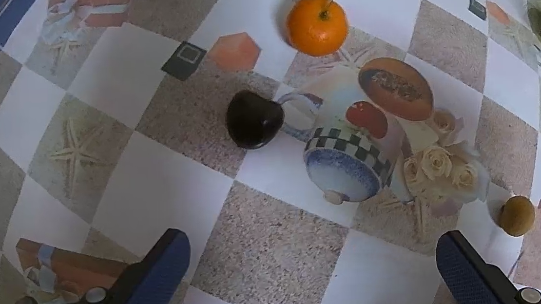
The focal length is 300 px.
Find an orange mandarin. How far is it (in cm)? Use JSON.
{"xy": [316, 25], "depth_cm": 15.7}
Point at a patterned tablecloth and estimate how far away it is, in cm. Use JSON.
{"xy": [286, 254], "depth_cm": 14.7}
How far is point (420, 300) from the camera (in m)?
0.15
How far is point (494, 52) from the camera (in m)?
0.21
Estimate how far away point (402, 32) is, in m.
0.20
